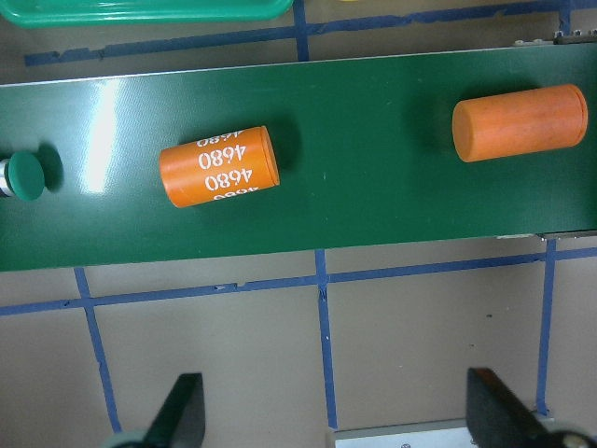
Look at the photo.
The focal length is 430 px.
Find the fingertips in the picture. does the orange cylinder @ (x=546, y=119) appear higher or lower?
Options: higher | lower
higher
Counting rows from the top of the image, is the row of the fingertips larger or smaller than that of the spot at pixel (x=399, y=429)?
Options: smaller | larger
smaller
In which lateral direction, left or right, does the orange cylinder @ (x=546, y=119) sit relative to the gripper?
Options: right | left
right
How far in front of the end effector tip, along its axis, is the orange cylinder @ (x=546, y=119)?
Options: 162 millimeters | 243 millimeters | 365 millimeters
162 millimeters
